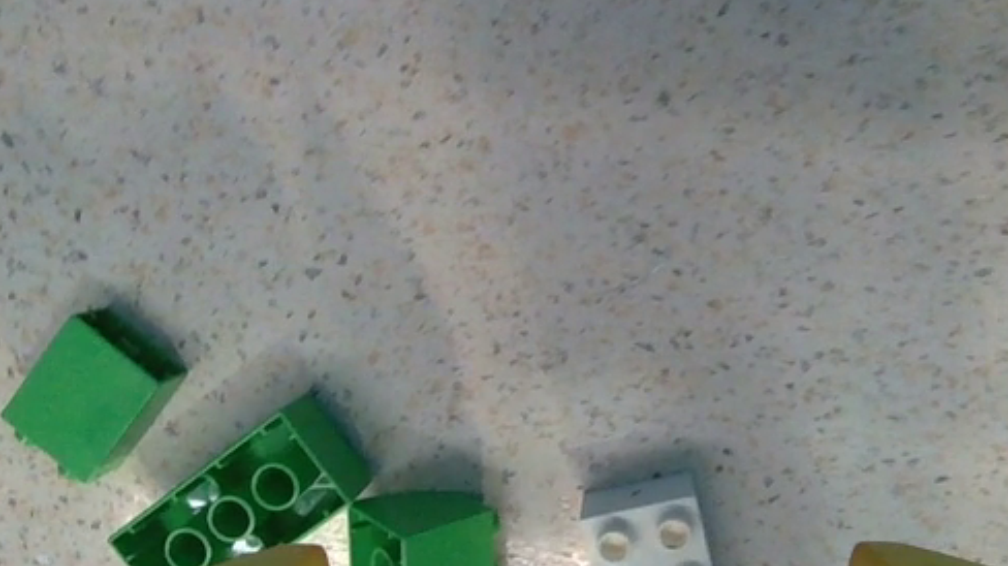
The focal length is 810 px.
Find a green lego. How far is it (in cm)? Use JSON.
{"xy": [91, 395], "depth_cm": 22.3}
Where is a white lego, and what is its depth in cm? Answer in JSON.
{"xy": [643, 529], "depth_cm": 21.3}
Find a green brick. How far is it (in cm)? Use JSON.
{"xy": [294, 472], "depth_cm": 21.7}
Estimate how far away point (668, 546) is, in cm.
21.0
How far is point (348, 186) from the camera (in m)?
0.228
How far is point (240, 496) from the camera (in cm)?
22.1
